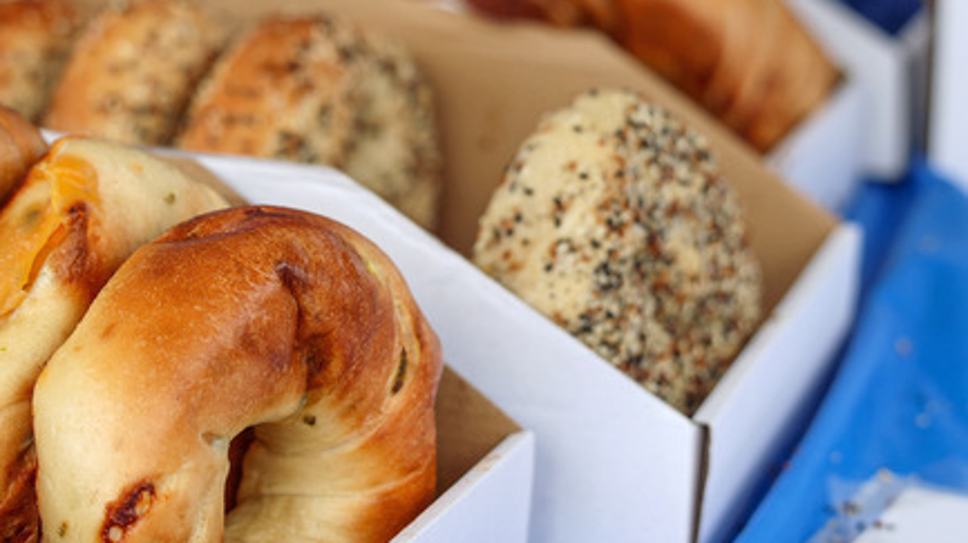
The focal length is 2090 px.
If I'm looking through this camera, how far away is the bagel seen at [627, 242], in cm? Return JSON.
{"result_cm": 63.9}

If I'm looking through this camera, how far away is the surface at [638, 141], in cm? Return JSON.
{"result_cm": 64.9}

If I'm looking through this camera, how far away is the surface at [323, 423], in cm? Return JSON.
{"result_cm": 56.7}

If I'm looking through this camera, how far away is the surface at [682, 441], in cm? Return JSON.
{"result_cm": 61.4}

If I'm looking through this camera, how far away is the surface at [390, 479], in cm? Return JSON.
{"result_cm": 57.6}

